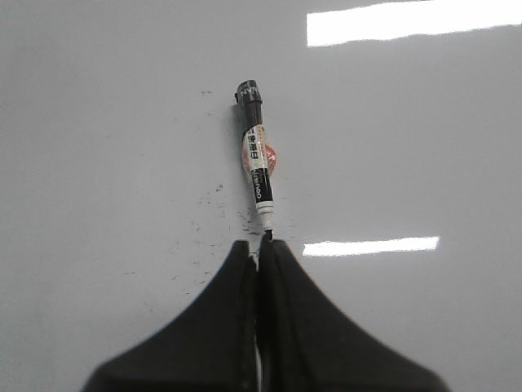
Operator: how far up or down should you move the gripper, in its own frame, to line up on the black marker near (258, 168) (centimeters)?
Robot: You'd move 3.5 cm down.
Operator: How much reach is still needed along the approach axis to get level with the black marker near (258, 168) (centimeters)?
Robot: Still 21.4 cm.
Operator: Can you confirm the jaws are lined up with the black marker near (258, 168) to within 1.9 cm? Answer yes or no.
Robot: no
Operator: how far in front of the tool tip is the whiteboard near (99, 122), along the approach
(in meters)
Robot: Estimated 0.270 m.
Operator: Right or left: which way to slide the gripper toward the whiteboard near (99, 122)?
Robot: Left.
